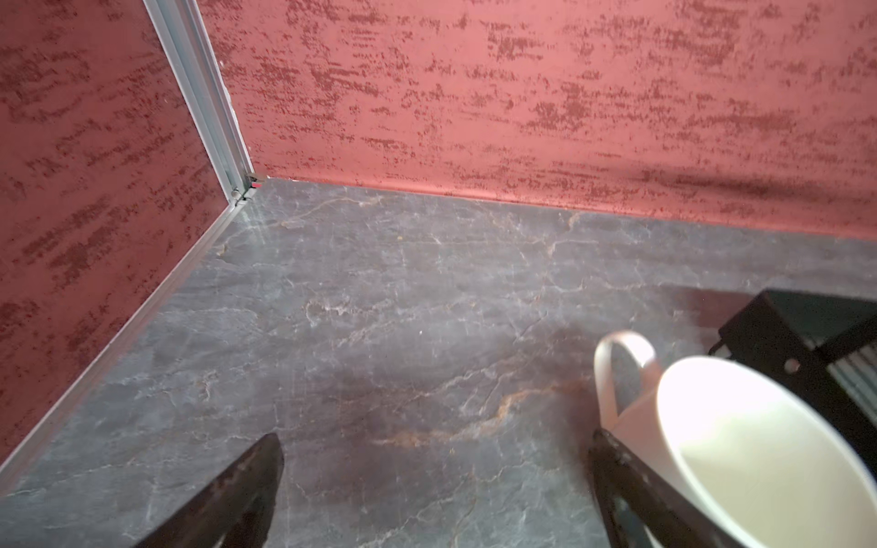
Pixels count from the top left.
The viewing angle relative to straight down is 45 deg.
